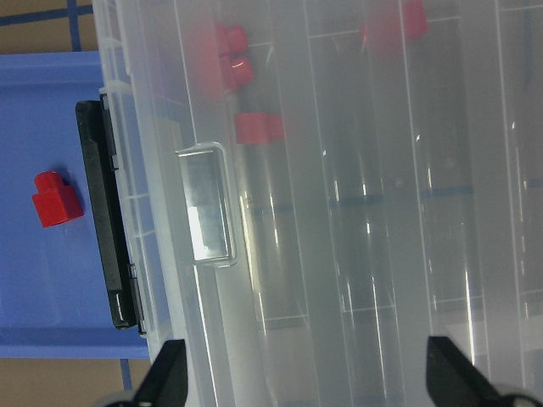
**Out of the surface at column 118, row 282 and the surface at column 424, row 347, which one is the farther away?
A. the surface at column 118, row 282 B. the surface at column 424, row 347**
B.

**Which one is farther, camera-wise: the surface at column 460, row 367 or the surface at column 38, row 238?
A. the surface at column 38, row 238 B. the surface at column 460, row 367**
A.

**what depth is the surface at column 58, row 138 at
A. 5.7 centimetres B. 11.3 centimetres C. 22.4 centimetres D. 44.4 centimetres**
D.

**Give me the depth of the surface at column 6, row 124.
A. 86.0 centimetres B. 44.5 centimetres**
B.

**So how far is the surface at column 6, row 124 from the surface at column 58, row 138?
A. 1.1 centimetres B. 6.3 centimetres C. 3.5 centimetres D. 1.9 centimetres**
B.

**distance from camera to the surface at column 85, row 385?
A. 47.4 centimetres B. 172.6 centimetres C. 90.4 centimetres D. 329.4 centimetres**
A.

